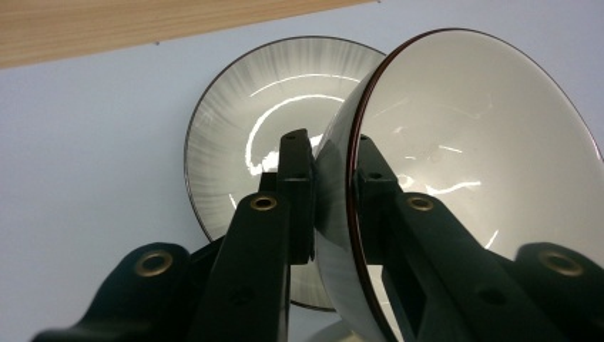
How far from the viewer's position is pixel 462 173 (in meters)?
0.14

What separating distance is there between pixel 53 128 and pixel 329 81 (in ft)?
0.62

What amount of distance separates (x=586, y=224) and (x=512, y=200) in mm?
24

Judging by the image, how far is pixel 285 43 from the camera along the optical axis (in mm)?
217

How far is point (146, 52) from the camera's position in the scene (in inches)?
9.14

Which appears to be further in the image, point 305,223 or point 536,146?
point 536,146

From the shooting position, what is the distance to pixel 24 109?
0.663 ft

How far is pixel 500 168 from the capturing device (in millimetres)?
129

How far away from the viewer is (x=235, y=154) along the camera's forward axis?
0.682 ft

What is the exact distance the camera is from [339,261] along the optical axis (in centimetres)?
8.4

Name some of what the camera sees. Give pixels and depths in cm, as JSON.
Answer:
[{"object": "bowl", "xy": [470, 150], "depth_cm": 13.2}, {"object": "plate", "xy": [250, 128], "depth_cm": 21.6}]

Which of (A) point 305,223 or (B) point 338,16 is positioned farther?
(B) point 338,16

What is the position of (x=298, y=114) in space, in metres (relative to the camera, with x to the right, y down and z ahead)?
(-0.003, -0.042, 0.228)

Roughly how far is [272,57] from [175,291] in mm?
192

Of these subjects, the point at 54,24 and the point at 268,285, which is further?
the point at 54,24

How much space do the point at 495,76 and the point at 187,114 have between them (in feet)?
0.61

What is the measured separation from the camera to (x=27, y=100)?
204mm

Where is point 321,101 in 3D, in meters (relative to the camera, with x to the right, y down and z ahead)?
(0.014, -0.052, 0.232)
